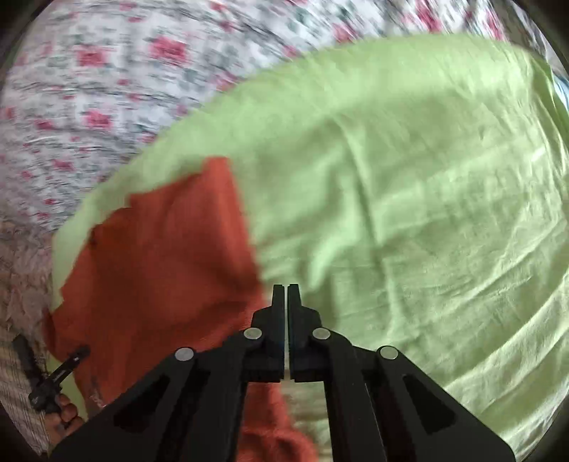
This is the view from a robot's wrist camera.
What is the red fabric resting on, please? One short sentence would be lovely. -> It is resting on a light green cloth spread over a floral-patterned fabric.
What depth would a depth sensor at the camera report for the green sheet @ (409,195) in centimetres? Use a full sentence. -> The estimated depth of the green sheet @ (409,195) from the camera is 11.9 cm.
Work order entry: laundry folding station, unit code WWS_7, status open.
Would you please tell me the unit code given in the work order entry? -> WWS_7
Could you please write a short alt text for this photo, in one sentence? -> A black gripper hovers over crumpled red fabric lying on a light green cloth.
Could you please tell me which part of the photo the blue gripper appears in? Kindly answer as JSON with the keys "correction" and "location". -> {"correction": "The gripper is black, not blue.", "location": "bottom of the photo"}
